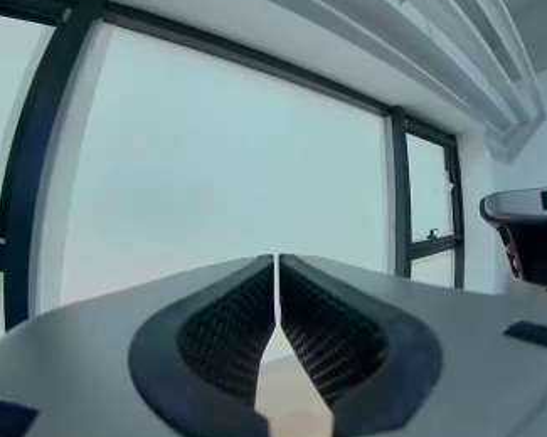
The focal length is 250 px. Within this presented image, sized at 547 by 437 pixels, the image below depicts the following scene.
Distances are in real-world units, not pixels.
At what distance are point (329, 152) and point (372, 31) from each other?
0.630 meters

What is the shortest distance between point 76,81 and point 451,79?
81.60 inches

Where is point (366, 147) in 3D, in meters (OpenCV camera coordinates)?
(0.529, -0.383, 1.356)

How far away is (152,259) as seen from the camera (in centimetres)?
84.1

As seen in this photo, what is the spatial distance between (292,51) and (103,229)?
0.981 metres

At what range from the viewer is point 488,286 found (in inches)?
66.24

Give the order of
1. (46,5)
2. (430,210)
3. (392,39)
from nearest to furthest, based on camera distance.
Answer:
1. (46,5)
2. (392,39)
3. (430,210)

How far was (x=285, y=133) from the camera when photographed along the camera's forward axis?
107.2 centimetres

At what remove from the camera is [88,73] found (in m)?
0.652

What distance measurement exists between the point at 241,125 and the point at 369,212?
850mm

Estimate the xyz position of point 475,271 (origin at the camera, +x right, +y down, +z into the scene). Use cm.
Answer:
(154.9, 51.5, 177.9)

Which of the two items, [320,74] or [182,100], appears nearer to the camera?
[182,100]

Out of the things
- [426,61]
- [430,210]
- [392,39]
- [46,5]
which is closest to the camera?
[46,5]

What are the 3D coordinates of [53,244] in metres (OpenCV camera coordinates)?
(-0.675, 0.129, 0.677)

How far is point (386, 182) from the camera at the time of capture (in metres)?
1.457

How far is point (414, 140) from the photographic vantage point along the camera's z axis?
156.2 centimetres

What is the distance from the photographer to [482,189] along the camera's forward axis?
1.715m

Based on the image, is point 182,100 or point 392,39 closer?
point 182,100

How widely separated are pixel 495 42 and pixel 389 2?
796 mm

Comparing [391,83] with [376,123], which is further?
[376,123]

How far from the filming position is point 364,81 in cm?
110.3

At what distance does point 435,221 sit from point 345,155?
100.7cm

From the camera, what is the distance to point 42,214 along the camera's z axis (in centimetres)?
62.8
